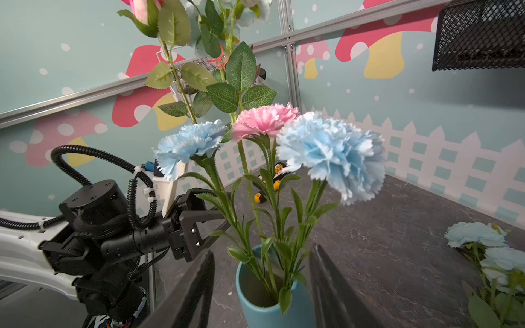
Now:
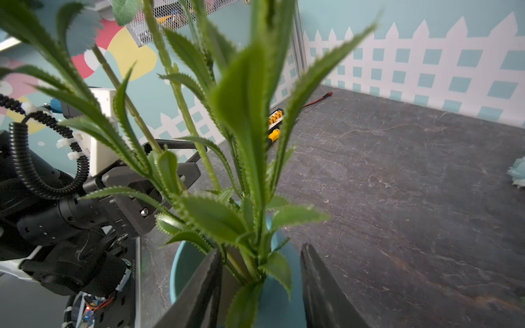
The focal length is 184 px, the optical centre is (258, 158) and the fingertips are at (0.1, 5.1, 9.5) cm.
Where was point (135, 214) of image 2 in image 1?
[193, 245]
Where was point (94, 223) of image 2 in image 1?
[152, 249]
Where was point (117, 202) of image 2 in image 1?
[184, 235]
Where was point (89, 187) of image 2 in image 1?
[166, 223]
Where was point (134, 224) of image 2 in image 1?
[191, 252]
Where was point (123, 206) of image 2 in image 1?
[187, 238]
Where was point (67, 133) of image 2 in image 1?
[150, 184]
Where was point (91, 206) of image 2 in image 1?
[156, 237]
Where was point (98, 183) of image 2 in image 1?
[173, 223]
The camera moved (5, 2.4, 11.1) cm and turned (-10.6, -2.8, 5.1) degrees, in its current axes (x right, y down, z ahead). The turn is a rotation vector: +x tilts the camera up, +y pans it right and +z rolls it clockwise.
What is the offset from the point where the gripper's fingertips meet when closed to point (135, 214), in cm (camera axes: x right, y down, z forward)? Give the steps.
Same point in image 1: (193, 245)
Lens distortion: small
With the camera's turn undone = (193, 245) rotated by (10.6, 2.8, -5.1) degrees = (213, 210)
Disparity in x = 213 - 135 = 78 px
Pixels from centre = 213 - 258 = -45 px
Depth = (focal length × move right - pixels from centre × move ahead) / disparity = (184 × 5 - (-45) × 11.1) / 78 = (920 - (-499.5)) / 78 = 1419.5 / 78 = 18.2 cm
Right of the camera ≈ -12.2 cm
Down from the camera ≈ 5.2 cm
Offset = (right, down, depth) - fingertips = (-12.2, 5.2, 18.2) - (0.1, 5.1, 9.5) = (-12.3, 0.1, 8.7) cm
Is that point where the fingertips would close? no
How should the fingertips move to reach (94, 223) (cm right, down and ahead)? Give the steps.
Same point in image 1: (152, 249)
Lens distortion: small
With the camera's turn undone = (152, 249) rotated by (10.6, 2.8, -5.1) degrees = (177, 216)
Disparity in x = 177 - 94 = 83 px
Pixels from centre = 177 - 258 = -81 px
Depth = (focal length × move right - pixels from centre × move ahead) / disparity = (184 × 5 - (-81) × 11.1) / 83 = (920 - (-899.1)) / 83 = 1819.1 / 83 = 21.9 cm
Right of the camera ≈ -19.6 cm
Down from the camera ≈ 7.2 cm
Offset = (right, down, depth) - fingertips = (-19.6, 7.2, 21.9) - (0.1, 5.1, 9.5) = (-19.7, 2.1, 12.4) cm
Is that point where the fingertips would close? no
